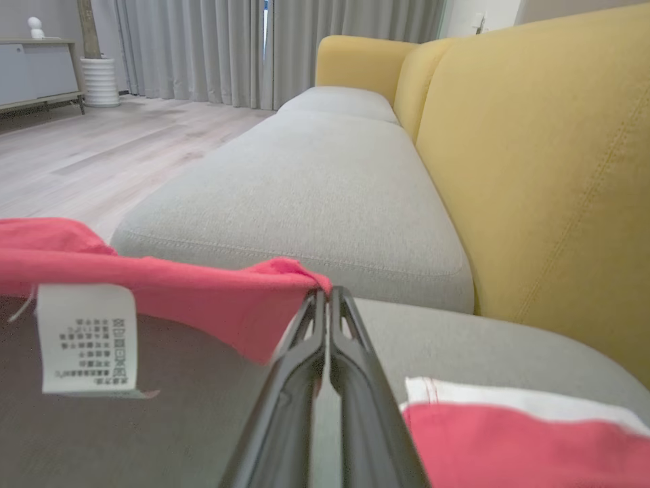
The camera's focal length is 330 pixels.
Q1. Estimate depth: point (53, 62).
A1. 225cm

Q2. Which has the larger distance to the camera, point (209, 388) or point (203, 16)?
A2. Point (203, 16)

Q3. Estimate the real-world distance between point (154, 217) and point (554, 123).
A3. 53cm

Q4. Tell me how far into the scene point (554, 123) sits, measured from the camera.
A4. 40cm

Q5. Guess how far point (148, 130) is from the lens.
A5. 228cm

